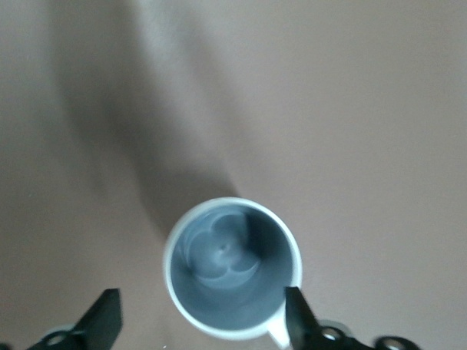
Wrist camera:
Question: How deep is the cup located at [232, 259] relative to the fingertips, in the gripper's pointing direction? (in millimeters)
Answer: About 94 millimeters, forward only.

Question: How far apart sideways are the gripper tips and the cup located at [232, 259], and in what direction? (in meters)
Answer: My estimate is 0.020 meters to the right.

